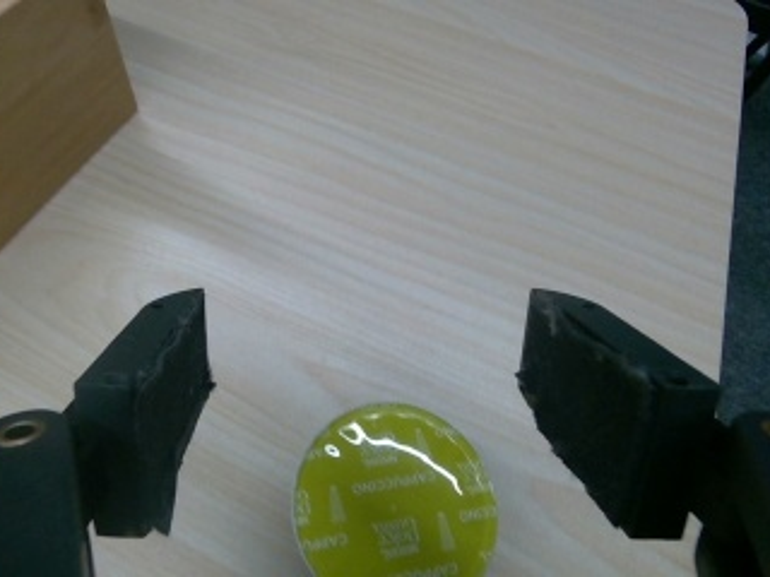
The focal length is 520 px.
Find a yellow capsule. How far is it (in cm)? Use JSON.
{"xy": [395, 494], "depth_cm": 13.5}
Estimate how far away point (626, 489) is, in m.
0.07
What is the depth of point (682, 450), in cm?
6.8
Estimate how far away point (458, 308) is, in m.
0.20
